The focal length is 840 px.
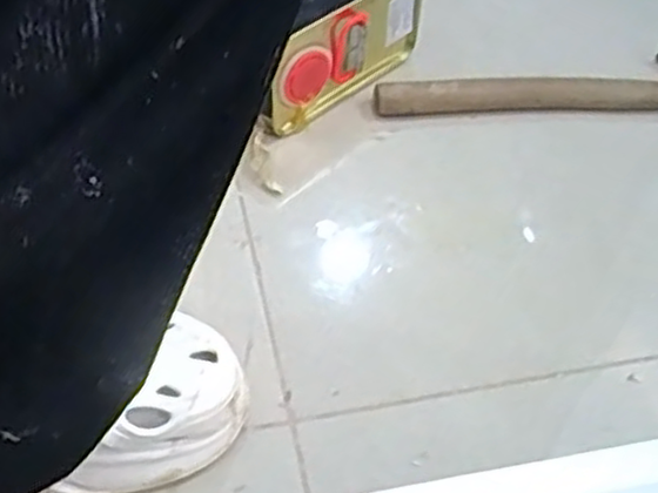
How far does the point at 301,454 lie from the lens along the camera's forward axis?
1.607 ft

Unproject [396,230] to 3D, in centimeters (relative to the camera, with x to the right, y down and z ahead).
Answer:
(4.8, -1.1, 59.4)

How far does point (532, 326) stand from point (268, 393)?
175mm

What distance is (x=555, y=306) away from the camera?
0.550 meters

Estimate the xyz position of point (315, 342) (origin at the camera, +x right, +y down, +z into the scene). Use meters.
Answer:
(-0.009, 0.061, 0.537)

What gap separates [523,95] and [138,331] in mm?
459

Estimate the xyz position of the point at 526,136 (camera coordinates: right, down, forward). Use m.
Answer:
(0.154, -0.085, 0.655)

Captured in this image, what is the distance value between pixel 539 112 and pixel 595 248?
0.154 m

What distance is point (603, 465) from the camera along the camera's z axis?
35.1cm

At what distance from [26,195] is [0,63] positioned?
0.049 m

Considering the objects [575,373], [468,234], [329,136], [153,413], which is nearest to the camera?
[153,413]

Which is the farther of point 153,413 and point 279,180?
point 279,180

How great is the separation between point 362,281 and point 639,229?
0.201 m

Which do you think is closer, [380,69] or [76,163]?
[76,163]

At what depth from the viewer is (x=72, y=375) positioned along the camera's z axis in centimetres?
32.5

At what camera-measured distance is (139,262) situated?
0.282 m

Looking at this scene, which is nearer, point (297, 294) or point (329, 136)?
point (297, 294)

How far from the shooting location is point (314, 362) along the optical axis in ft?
1.726

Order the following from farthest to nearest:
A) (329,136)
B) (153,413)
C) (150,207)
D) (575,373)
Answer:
1. (329,136)
2. (575,373)
3. (153,413)
4. (150,207)

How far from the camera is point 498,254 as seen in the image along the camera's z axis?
22.43 inches

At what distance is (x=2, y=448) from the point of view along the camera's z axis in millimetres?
351

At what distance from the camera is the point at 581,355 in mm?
530

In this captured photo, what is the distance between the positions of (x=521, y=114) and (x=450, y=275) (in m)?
0.184
